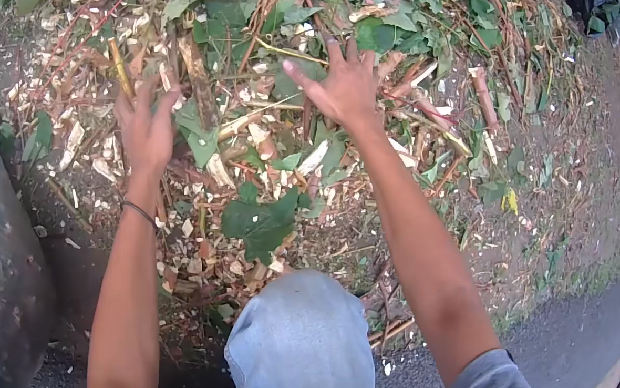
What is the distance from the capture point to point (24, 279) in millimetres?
266

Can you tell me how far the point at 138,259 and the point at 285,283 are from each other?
0.16 metres

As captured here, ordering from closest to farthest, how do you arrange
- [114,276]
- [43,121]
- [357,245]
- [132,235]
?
[114,276] → [132,235] → [43,121] → [357,245]

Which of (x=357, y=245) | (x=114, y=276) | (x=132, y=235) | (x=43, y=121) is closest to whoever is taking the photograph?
(x=114, y=276)

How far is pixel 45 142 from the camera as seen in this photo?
39.9 centimetres

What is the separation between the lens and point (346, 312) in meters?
0.29

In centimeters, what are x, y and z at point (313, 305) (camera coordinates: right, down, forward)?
(0.5, 9.9, 27.7)

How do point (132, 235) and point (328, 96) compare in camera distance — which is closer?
point (132, 235)

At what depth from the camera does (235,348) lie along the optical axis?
0.29m

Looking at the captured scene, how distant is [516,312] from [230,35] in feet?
3.45

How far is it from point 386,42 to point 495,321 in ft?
2.67

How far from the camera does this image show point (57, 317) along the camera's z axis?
43.2 cm

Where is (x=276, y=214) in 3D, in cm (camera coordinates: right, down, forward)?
(-5.3, 3.3, 50.7)

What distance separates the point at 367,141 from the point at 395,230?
0.373 ft

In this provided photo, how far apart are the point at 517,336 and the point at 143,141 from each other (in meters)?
1.16

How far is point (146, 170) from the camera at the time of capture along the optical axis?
35.2cm

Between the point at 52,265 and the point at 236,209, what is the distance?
35.8cm

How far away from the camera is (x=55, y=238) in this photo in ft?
1.41

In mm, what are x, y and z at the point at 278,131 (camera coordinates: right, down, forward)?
(-48, -97, 497)

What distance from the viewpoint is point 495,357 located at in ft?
0.72

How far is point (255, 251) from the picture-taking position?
489mm

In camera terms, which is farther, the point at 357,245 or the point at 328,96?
the point at 357,245

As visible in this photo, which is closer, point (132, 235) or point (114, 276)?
point (114, 276)
